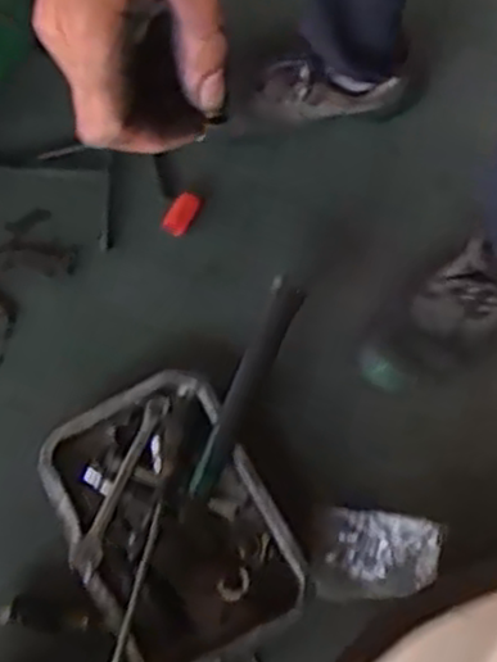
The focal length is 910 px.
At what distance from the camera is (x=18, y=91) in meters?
1.094

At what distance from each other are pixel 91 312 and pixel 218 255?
165 mm

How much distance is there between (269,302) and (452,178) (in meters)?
0.304

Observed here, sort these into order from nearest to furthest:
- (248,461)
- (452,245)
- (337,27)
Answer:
1. (337,27)
2. (248,461)
3. (452,245)

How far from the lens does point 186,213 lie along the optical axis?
1.108 m

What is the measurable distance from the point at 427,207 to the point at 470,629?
72.9 centimetres

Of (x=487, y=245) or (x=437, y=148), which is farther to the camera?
(x=437, y=148)

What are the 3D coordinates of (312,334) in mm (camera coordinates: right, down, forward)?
(74, 2, 1045)

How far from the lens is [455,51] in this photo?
1157mm

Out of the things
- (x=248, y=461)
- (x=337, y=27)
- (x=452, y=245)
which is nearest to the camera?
(x=337, y=27)

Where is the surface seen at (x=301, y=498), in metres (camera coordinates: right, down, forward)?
(0.059, 0.183, 1.023)

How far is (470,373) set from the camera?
1072mm

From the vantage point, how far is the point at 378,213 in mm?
1091

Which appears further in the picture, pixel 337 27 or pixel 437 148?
pixel 437 148

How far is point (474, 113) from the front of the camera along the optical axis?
1.156 m

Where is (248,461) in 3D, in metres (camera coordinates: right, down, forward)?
(0.001, 0.141, 1.018)

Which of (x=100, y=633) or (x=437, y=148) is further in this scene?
(x=437, y=148)

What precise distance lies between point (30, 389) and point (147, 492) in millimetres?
182

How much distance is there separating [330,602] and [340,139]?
526 mm

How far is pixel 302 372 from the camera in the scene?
1.039 m

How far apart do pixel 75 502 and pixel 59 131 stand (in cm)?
45.0

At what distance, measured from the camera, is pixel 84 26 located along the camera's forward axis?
0.342 metres

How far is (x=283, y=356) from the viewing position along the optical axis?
1033 millimetres
